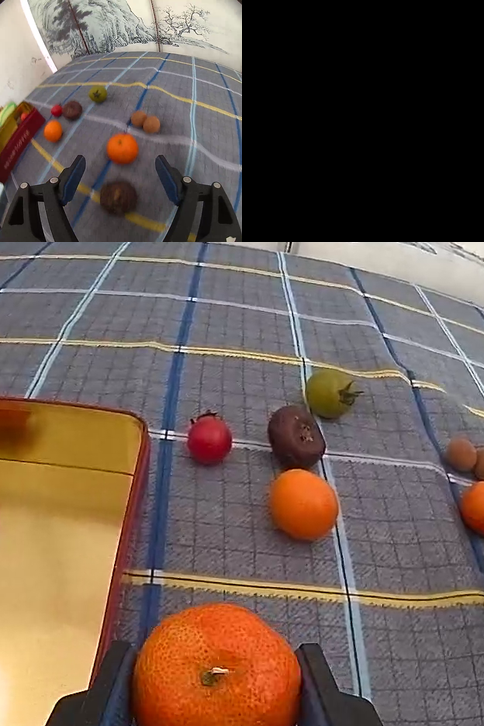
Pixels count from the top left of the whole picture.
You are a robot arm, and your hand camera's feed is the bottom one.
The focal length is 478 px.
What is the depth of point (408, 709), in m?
0.21
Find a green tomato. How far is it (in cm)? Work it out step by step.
Location: (331, 392)
Edge pixels: (310, 375), (348, 408)
Apparent span = √((348 - 310)² + (408 - 375)²) = 50 px
True span ≈ 3.6 cm
Depth = focal length × true span / apparent span = 478 × 3.6 / 50 = 34.4 cm
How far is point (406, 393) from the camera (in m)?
0.36
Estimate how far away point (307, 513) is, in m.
0.25
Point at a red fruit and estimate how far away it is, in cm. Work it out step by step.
Location: (209, 439)
Edge pixels: (206, 464), (213, 412)
Apparent span = √((213 - 206)² + (464 - 412)²) = 52 px
True span ≈ 3.3 cm
Depth = focal length × true span / apparent span = 478 × 3.3 / 52 = 30.3 cm
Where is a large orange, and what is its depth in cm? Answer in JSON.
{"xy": [217, 684], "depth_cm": 9.3}
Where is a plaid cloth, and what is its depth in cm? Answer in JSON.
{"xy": [365, 331], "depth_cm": 43.6}
